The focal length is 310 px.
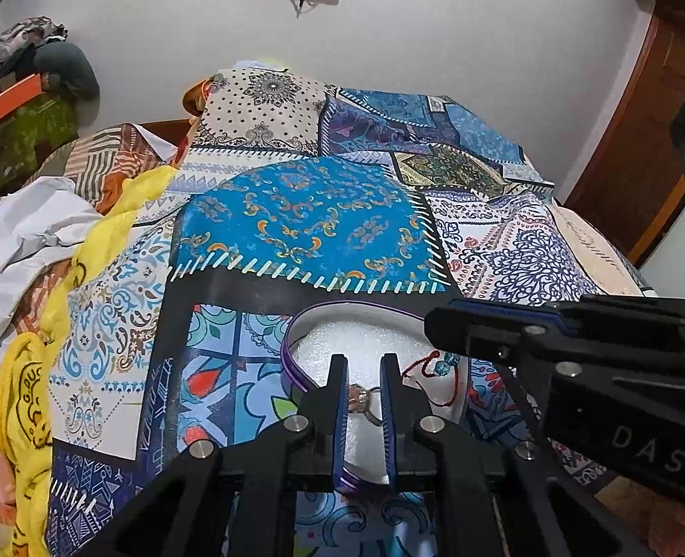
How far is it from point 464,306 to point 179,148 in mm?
645

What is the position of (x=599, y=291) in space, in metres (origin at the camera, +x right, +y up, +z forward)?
(0.246, -0.010, 0.223)

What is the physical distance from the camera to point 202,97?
1.593ft

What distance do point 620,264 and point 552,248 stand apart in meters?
0.215

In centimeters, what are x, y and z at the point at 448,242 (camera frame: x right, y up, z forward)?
(9.9, 3.4, 28.0)

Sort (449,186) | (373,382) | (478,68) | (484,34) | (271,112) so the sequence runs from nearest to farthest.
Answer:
1. (373,382)
2. (449,186)
3. (271,112)
4. (484,34)
5. (478,68)

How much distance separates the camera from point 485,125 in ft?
2.267

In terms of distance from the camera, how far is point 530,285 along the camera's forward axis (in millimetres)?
203

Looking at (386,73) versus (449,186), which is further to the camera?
(386,73)

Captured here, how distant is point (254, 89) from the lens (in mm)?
471

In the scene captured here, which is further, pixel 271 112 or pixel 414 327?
pixel 271 112

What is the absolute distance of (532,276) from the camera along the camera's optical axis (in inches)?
8.21

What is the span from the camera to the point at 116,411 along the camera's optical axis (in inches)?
5.77

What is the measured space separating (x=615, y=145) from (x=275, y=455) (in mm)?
2342

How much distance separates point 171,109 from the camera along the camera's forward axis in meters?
1.138

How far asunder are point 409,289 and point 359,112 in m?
0.483

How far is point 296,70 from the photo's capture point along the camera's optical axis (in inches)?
45.15

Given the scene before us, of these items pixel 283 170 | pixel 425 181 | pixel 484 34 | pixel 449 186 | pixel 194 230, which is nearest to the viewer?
pixel 194 230

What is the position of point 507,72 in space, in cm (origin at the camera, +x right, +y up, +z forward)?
(84.5, 110.2, 120.2)

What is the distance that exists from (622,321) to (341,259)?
194 millimetres

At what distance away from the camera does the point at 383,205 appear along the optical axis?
0.953ft

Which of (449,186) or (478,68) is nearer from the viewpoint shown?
(449,186)

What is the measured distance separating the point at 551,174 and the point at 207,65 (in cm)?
221.3
